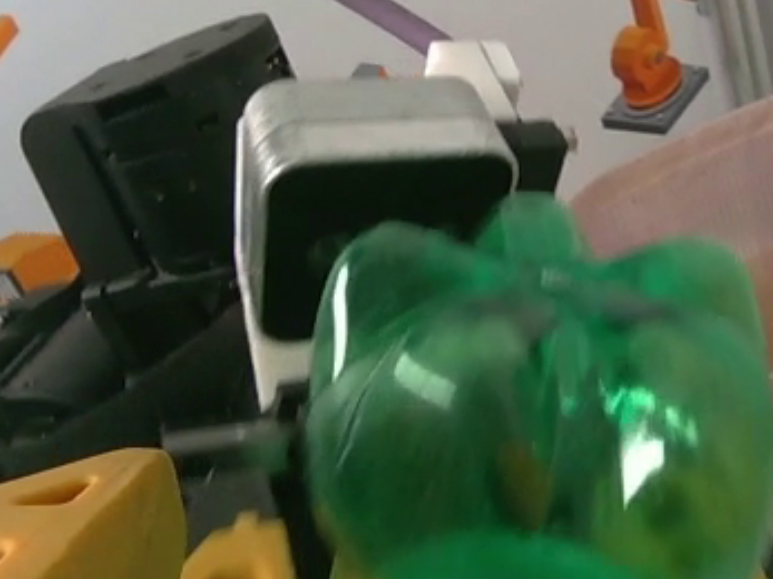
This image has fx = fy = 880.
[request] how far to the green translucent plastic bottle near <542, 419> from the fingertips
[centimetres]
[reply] 1.0 cm
